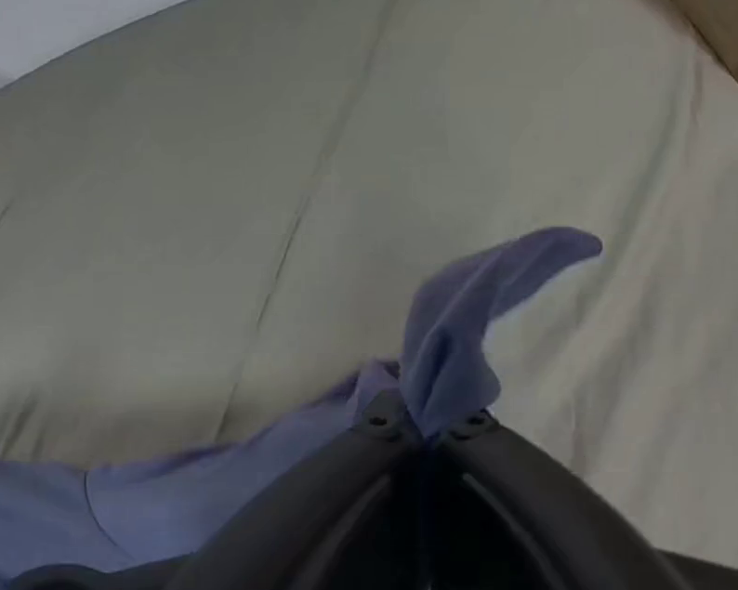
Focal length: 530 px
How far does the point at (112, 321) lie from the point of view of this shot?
43.3cm
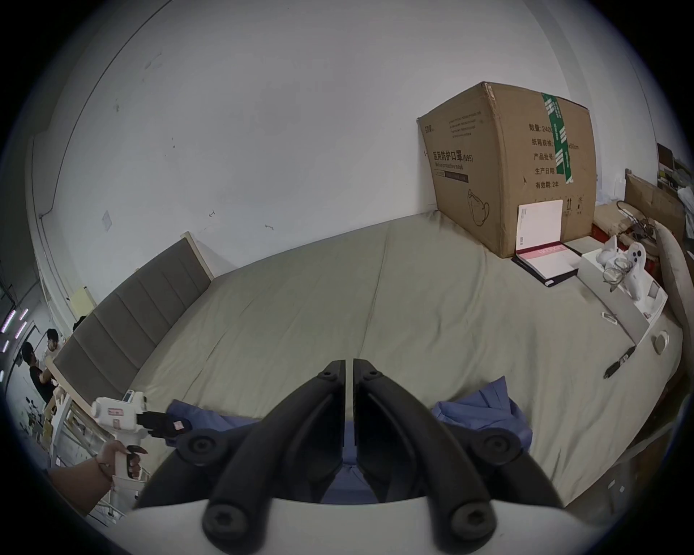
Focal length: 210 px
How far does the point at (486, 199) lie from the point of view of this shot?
50.2cm
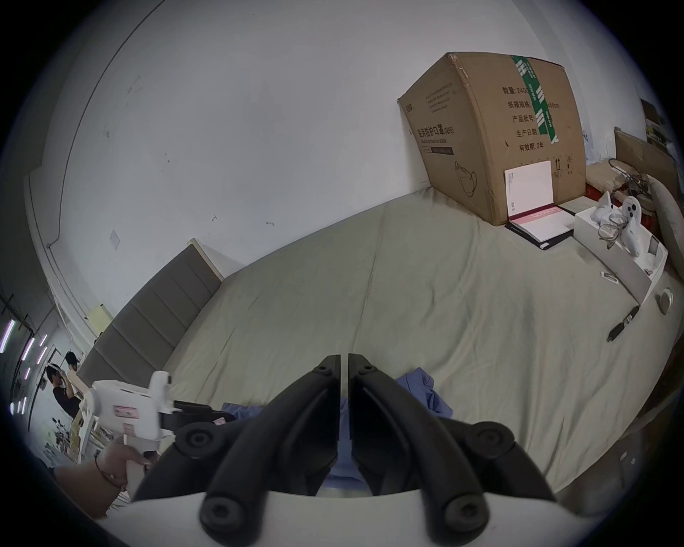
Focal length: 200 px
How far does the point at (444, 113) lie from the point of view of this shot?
45.0cm
